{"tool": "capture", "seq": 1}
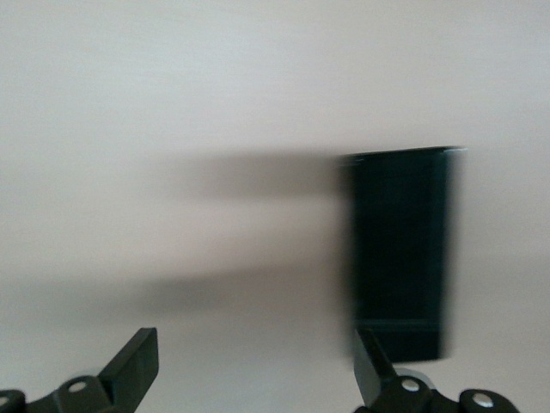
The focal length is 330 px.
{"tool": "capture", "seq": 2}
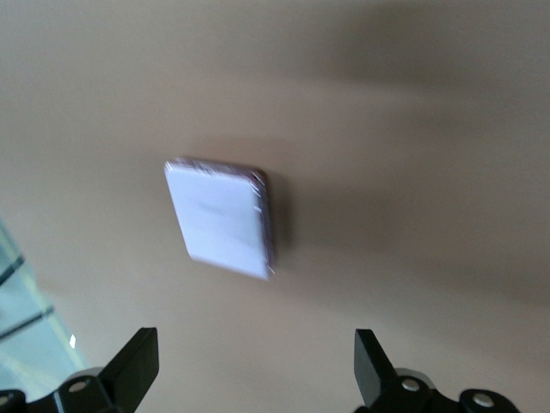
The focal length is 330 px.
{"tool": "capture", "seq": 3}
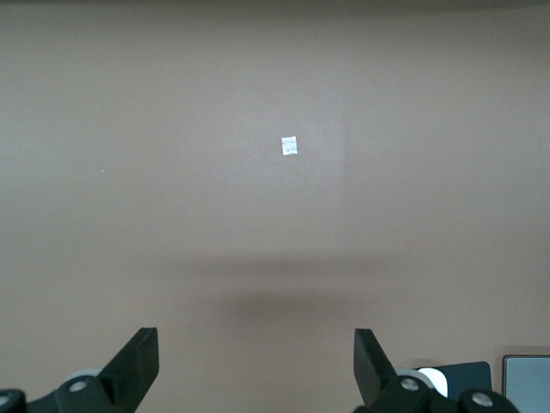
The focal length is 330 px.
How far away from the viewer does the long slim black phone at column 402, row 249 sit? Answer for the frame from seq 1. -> It's about 222 millimetres away.
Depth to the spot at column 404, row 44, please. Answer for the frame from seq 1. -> I'd estimate 199 millimetres.
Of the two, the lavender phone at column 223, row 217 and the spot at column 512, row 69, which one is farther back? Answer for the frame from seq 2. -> The more distant is the lavender phone at column 223, row 217.
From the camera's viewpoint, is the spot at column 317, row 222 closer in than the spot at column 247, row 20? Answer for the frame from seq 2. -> No.
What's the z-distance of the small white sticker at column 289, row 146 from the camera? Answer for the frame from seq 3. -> The depth is 562 millimetres.
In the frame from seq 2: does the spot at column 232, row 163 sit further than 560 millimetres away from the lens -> No.
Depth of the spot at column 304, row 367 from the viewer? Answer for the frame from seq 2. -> That's 330 millimetres.
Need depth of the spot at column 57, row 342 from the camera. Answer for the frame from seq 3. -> 600 millimetres from the camera.
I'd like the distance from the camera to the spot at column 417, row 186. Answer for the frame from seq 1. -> The spot at column 417, row 186 sits about 211 millimetres away.
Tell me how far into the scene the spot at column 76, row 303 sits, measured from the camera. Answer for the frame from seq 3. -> I'd estimate 594 millimetres.
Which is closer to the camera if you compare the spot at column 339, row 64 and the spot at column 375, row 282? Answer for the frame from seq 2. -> It looks like the spot at column 339, row 64 is nearer.
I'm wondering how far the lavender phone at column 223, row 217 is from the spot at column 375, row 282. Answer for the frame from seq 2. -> Best guess: 118 millimetres.
